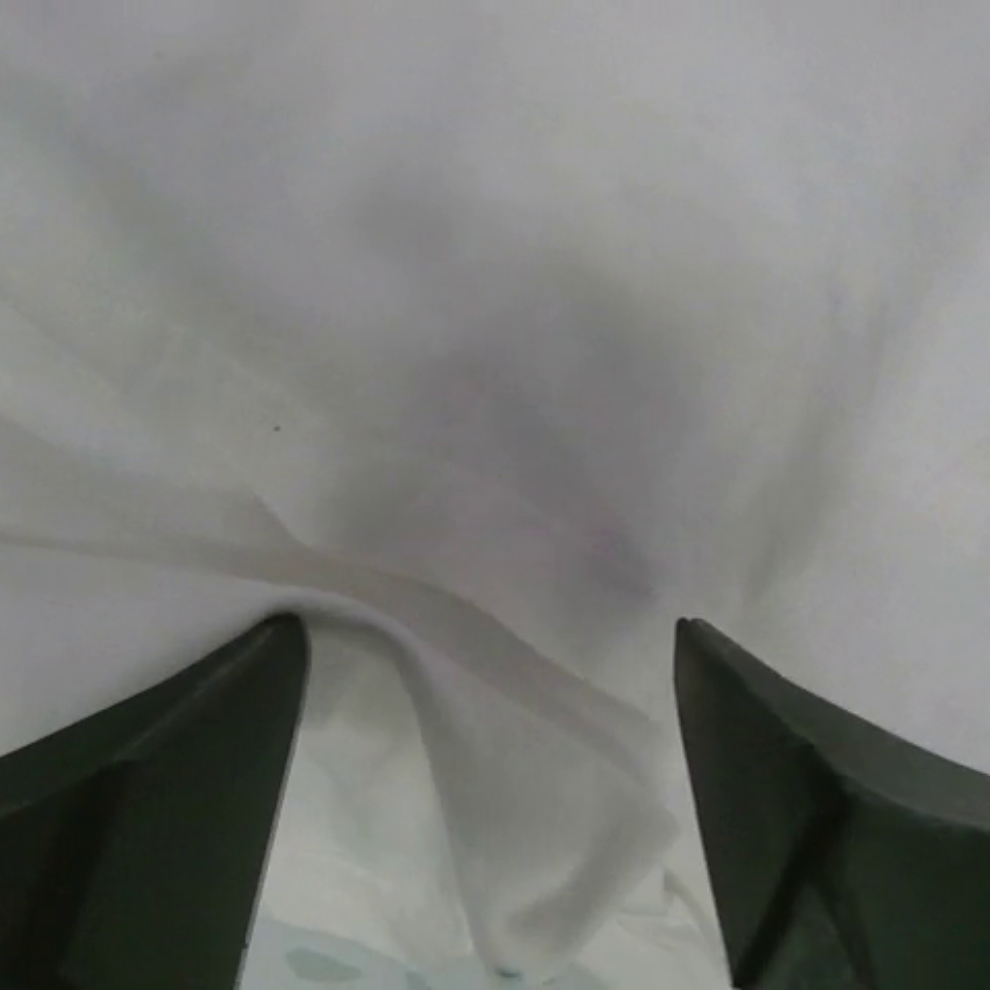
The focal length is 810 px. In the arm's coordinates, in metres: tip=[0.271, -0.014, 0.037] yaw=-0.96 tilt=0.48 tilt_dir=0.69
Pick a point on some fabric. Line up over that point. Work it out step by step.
Fabric: at (555, 328)
Going straight down, the gripper lands at: (496, 570)
Error right in the image ≈ 0.012 m
Error up in the image ≈ 0.052 m
Image right, in the arm's axes = (cos(yaw), sin(yaw)) = (cos(-0.96), sin(-0.96)) = (0.574, -0.819)
Image up, in the arm's axes = (-sin(yaw), cos(yaw)) = (0.819, 0.574)
Move = error right · image right + error up · image up = 0.012 · (0.574, -0.819) + 0.052 · (0.819, 0.574) = (0.049, 0.020) m
Target = tip + move = (0.271, -0.014) + (0.049, 0.020) = (0.320, 0.006) m
Length of the move = √(0.049² + 0.020²) = 0.053 m
Lined up to begin with (within 0.02 m)? 0.053 ≥ 0.02, so no
